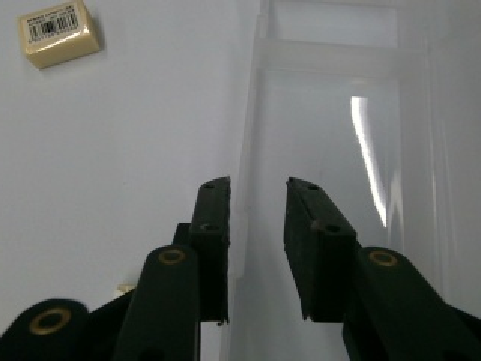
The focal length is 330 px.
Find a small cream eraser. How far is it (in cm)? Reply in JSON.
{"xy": [56, 29], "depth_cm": 15.2}
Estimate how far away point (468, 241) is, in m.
0.132
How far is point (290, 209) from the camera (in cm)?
9.6
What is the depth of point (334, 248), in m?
0.071
